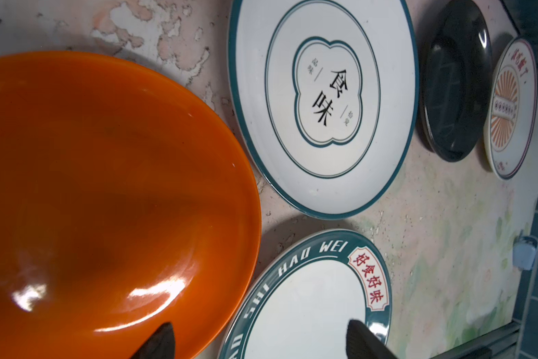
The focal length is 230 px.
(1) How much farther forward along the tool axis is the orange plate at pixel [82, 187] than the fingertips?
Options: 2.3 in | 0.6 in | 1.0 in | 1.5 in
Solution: 1.5 in
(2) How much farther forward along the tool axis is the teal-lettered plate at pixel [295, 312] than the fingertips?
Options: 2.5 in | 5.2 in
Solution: 2.5 in
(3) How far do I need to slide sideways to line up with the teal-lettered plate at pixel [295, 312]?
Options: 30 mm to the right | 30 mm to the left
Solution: 30 mm to the right
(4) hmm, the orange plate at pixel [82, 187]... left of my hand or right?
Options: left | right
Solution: left
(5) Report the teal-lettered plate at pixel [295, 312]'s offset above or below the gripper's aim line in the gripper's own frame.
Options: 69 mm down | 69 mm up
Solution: 69 mm down
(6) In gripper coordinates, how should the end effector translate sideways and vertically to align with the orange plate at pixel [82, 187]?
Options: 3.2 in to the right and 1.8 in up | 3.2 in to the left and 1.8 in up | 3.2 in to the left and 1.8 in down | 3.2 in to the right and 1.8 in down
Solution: 3.2 in to the left and 1.8 in up
